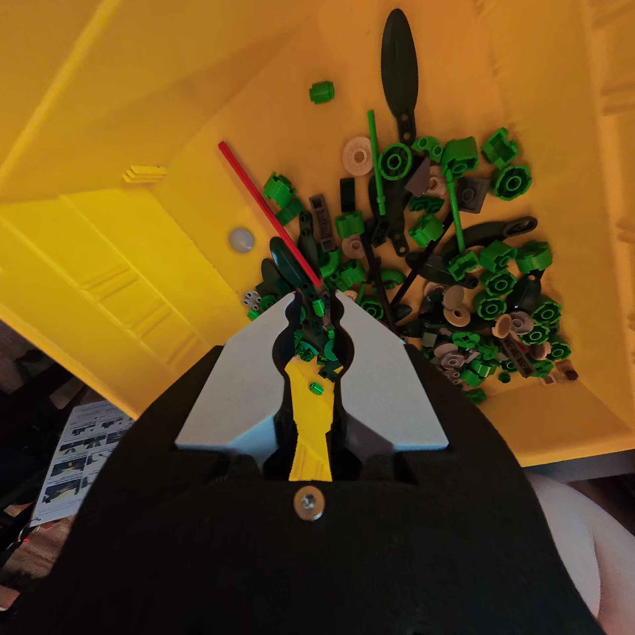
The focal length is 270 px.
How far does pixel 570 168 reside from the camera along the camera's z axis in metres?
0.108

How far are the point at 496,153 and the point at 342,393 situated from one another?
137 millimetres

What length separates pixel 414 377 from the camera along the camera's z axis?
0.082m

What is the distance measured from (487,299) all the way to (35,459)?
1594mm

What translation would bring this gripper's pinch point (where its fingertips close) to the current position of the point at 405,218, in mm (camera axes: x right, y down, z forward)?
(51, -43, 1)

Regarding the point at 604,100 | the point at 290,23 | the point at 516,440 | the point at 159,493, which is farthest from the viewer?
the point at 516,440

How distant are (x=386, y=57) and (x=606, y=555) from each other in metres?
0.364

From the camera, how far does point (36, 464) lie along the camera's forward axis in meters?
1.031

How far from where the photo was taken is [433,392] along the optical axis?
0.253ft

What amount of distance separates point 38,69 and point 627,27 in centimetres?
15.6

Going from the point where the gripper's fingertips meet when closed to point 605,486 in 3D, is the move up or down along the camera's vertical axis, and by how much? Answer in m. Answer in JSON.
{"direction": "down", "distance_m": 0.333}

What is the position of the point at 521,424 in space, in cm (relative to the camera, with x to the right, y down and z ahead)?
(14.5, 7.6, 19.0)

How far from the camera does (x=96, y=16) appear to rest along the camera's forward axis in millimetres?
68

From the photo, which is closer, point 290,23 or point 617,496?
point 290,23

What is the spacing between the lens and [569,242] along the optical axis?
0.129 m

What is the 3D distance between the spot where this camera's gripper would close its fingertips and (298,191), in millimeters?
59

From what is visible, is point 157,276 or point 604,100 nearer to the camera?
point 604,100

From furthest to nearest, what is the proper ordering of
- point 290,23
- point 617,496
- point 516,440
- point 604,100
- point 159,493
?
point 617,496
point 516,440
point 290,23
point 604,100
point 159,493

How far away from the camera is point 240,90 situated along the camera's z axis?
13.2 centimetres

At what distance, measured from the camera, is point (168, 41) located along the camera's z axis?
3.38 inches

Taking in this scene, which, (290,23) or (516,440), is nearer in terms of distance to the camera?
(290,23)

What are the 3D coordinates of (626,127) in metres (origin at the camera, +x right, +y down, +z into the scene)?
(0.095, -0.058, 0.082)

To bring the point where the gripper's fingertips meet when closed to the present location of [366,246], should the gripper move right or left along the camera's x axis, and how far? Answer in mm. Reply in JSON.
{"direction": "right", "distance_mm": 29}

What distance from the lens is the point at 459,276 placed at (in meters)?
0.155

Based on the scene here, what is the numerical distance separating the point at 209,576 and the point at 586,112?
16.1 cm

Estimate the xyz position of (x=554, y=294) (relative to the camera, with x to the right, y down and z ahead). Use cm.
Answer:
(14.5, -1.4, 16.3)

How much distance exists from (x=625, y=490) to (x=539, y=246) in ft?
2.166
